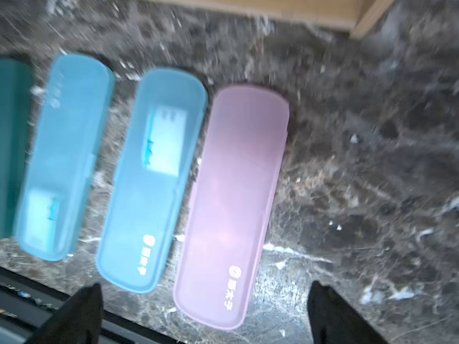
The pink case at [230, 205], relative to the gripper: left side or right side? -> right
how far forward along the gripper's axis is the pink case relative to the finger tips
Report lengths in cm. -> 15.2
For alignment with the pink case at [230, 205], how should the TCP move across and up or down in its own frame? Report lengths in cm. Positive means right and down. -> (2.7, 8.5)
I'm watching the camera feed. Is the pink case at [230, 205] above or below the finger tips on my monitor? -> above
